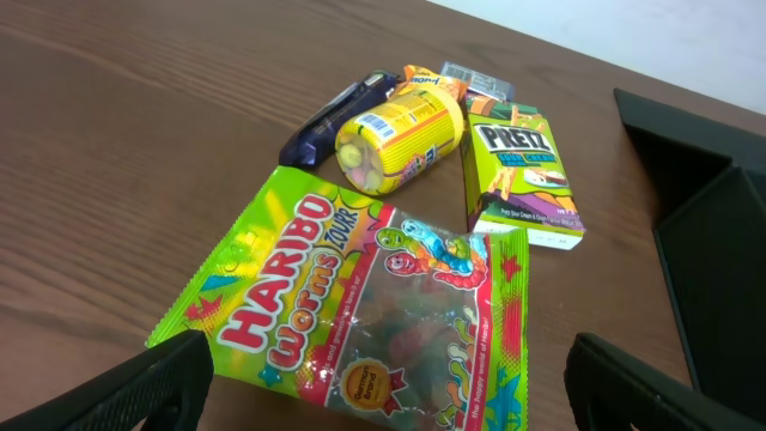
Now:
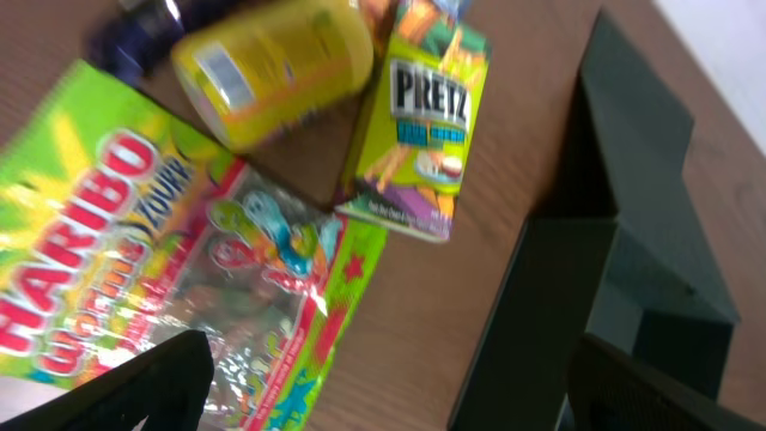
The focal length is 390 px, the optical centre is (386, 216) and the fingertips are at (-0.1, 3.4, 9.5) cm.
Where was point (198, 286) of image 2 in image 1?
[384, 286]
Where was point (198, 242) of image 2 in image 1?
[374, 256]
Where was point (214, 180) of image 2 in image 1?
[374, 217]
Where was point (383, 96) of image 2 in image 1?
[478, 143]
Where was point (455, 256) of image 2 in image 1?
[601, 265]
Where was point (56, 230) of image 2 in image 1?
[274, 257]
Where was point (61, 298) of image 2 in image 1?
[283, 300]
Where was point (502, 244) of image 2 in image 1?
[643, 252]
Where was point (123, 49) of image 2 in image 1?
[308, 142]
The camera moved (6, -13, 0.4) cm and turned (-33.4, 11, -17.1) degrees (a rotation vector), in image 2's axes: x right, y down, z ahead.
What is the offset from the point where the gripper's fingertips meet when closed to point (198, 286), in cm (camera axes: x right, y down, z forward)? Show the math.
In image 1: (384, 286)
Lens distortion: small
Corrected for the turn = (384, 286) rotated by (33.4, -11, 17.1) degrees = (318, 34)
Shift in y = 34 - 286 = -252 px
Pixels from centre = 34 - 216 = -182 px
Depth = (focal length × move down - pixels from centre × move ahead) / shift = (390 × (-13) - (-182) × 0.4) / (-252) = (-5070 - (-72.8)) / (-252) = -4997.2 / (-252) = 19.8 cm
Right of the camera = (x - centre x) × depth / focal length = (198 - 386) × 19.8 / 390 = -9.5 cm
Down from the camera = (y - centre y) × depth / focal length = (286 - 216) × 19.8 / 390 = 3.6 cm
Offset = (right, down, depth) - fingertips = (-9.5, 3.6, 19.8) - (-0.1, 3.4, 9.5) = (-9.4, 0.2, 10.3) cm
Between the fingers? no
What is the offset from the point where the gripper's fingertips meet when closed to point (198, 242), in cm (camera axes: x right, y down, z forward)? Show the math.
In image 1: (374, 256)
Lens distortion: small
Corrected for the turn = (374, 256) rotated by (33.4, -11, 17.1) degrees = (315, -6)
Shift in y = -6 - 242 = -248 px
Pixels from centre = -6 - 216 = -222 px
Depth = (focal length × move down - pixels from centre × move ahead) / shift = (390 × (-13) - (-222) × 0.4) / (-248) = (-5070 - (-88.8)) / (-248) = -4981.2 / (-248) = 20.1 cm
Right of the camera = (x - centre x) × depth / focal length = (198 - 386) × 20.1 / 390 = -9.7 cm
Down from the camera = (y - centre y) × depth / focal length = (242 - 216) × 20.1 / 390 = 1.3 cm
Offset = (right, down, depth) - fingertips = (-9.7, 1.3, 20.1) - (-0.1, 3.4, 9.5) = (-9.6, -2.1, 10.6) cm
Between the fingers? no
